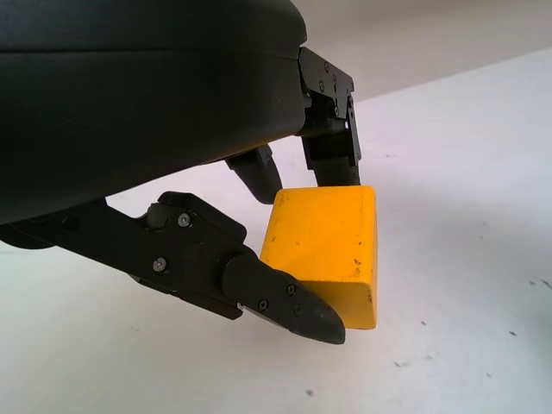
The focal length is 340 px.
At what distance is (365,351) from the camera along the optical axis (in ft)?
0.64

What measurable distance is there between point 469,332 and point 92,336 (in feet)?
0.82

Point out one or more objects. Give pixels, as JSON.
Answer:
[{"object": "yellow block", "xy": [324, 251]}]

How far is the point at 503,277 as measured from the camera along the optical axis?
0.22m

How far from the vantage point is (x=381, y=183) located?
1.095ft

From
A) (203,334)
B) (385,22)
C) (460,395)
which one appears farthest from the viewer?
(385,22)

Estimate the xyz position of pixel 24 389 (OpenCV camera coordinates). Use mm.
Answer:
(-162, 120, 217)

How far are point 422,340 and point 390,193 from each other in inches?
6.03

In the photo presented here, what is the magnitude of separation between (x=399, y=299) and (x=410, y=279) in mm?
20

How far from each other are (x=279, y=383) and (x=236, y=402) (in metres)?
0.03

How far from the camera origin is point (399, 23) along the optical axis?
485mm

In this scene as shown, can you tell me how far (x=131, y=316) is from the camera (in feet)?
0.83

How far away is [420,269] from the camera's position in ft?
0.78

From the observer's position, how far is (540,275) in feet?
0.69

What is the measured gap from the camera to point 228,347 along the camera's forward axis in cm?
21.5

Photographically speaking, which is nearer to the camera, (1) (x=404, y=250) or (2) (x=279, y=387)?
(2) (x=279, y=387)

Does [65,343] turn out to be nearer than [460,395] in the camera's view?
No

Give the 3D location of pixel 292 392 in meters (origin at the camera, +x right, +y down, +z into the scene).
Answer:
(0.010, 0.103, 0.184)
